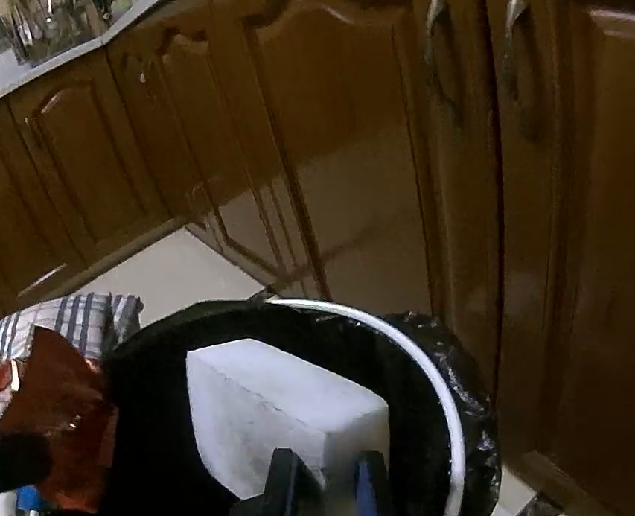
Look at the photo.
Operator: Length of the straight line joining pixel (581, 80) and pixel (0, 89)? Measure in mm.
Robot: Somewhere around 1514 mm.
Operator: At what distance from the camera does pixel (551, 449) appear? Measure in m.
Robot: It's 0.486 m away.
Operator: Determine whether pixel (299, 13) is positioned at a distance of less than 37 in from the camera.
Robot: yes
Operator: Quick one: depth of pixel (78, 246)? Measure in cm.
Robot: Looks like 144.8 cm.
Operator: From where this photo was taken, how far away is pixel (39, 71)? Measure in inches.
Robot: Pixel (39, 71) sits about 46.7 in away.
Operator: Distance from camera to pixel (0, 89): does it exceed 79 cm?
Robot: yes
